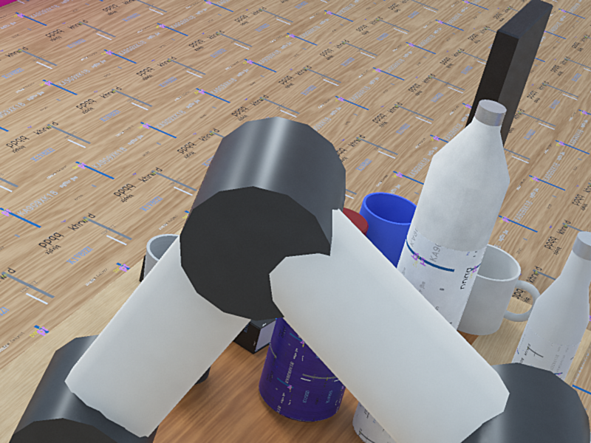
Compute the norm of the vector from the bottle at column 559, row 315 to point column 200, row 428. (in metres) Round it. Just the number. -> 0.4
Say the depth of the bottle at column 559, row 315. (in metres) Round it. Just the number. -> 1.4
Tell which is farther away: point column 169, row 18 or point column 551, row 340. -> point column 169, row 18
